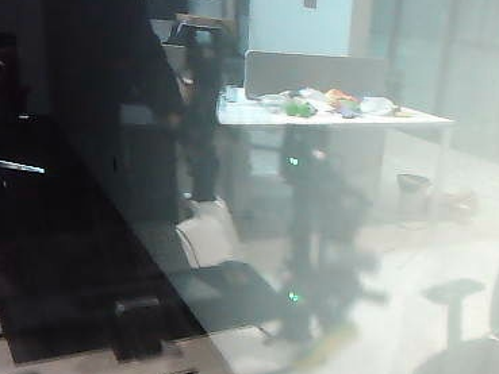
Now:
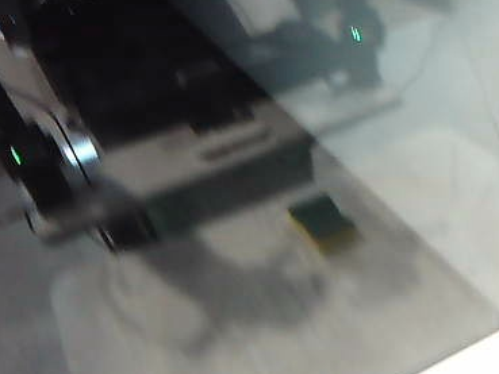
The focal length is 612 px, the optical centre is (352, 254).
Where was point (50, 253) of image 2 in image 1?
out of view
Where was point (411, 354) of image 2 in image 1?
out of view
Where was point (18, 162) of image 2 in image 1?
out of view
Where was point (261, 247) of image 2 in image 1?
out of view
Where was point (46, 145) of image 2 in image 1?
out of view
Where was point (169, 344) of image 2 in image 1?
out of view
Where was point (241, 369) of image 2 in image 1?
out of view
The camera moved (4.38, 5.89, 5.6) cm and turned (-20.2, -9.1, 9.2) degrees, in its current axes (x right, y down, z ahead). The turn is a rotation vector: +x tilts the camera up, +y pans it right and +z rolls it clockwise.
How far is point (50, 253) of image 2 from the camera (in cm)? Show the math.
Match in image 1: out of view, so can't triangulate
Depth by eye ≈ 98.5 cm
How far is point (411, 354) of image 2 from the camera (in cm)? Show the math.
Match in image 1: out of view, so can't triangulate
Depth by eye ≈ 72.0 cm
